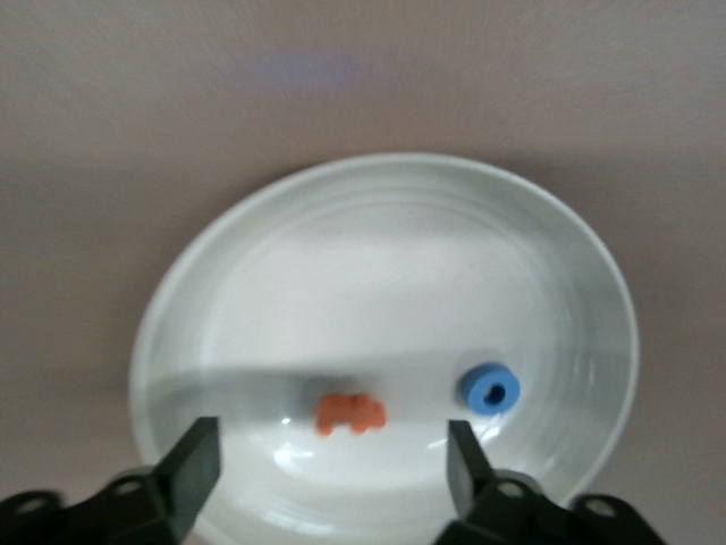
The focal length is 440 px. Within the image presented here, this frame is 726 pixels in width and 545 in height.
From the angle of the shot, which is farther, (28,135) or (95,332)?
(95,332)

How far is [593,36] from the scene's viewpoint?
0.522 feet

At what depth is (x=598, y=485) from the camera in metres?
0.23

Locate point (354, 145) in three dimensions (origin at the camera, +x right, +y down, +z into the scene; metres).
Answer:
(-0.004, -0.048, 0.165)

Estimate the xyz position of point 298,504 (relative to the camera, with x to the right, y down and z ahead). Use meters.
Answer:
(-0.032, 0.110, 0.209)

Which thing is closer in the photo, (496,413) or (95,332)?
(95,332)

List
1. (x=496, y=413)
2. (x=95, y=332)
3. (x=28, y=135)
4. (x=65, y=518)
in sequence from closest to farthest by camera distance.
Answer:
(x=65, y=518)
(x=28, y=135)
(x=95, y=332)
(x=496, y=413)

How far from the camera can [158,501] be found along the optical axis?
0.351 feet

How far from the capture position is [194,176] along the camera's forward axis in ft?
0.54

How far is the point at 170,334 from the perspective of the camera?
6.41 inches

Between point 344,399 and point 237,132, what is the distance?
0.390 feet

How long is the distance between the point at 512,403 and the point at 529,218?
88mm

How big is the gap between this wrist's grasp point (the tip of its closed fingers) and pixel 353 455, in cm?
5.1

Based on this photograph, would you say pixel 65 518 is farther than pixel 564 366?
No

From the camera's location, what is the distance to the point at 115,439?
199 millimetres

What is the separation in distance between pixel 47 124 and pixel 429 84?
13.7 cm

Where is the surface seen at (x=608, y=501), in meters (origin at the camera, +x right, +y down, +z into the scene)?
(0.056, 0.052, 0.100)

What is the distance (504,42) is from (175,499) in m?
0.18

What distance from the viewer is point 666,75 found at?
6.54 inches

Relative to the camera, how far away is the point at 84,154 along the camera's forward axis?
15.7cm

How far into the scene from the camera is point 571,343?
19.2 cm

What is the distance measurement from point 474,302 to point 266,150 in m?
0.10

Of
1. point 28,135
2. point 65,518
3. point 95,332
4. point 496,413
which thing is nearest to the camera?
point 65,518

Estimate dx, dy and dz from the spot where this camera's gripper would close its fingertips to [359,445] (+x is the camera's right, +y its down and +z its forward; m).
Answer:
(0.008, 0.021, 0.042)

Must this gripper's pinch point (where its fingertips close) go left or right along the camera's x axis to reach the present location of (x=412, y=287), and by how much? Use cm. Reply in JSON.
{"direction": "right", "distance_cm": 3.0}

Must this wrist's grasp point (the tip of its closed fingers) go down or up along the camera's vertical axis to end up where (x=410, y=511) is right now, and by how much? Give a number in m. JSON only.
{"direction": "down", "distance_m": 0.059}
